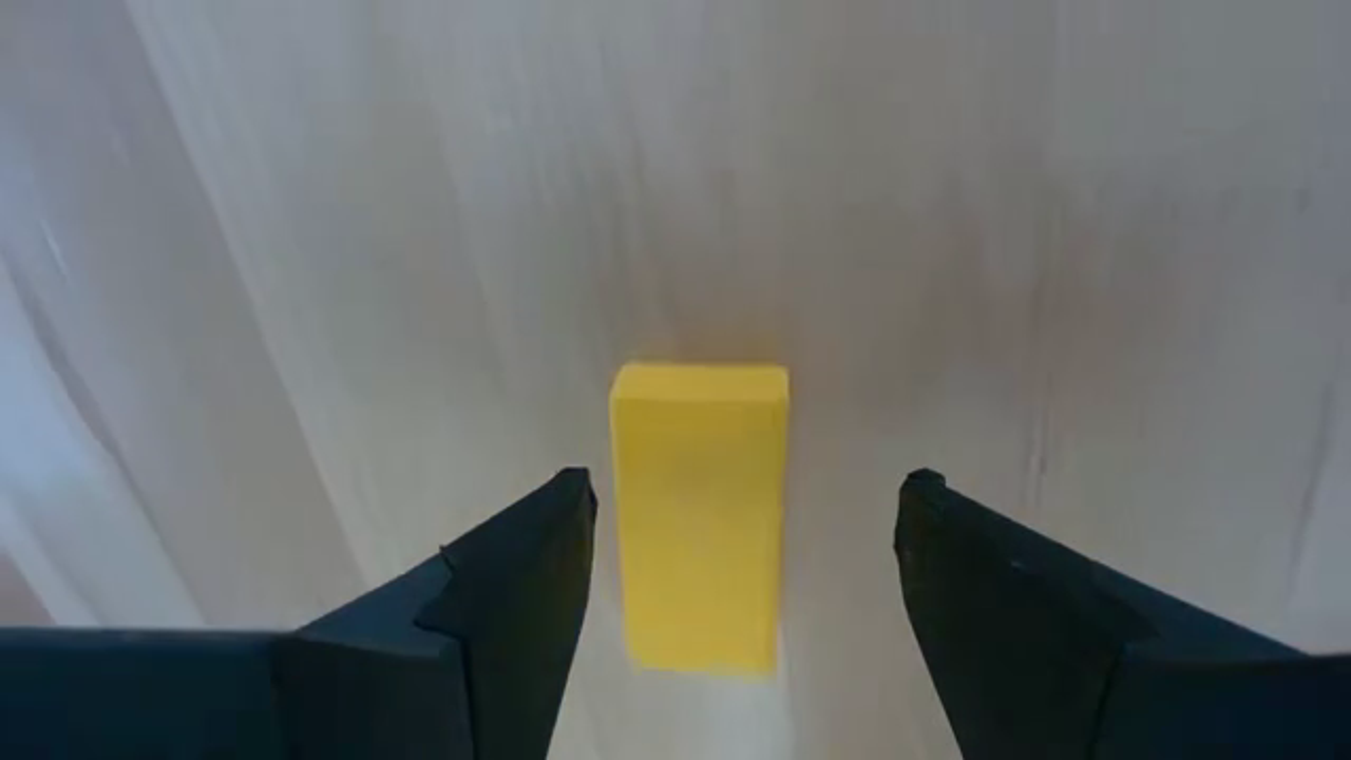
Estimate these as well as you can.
What's the overall length of the small yellow rectangular block, in inches?
My estimate is 2.2 inches.
In the real world, how wide is the small yellow rectangular block, in inches?
About 1.1 inches.
From this vantage point, how far off is the small yellow rectangular block, in inches?
The small yellow rectangular block sits about 4.5 inches away.
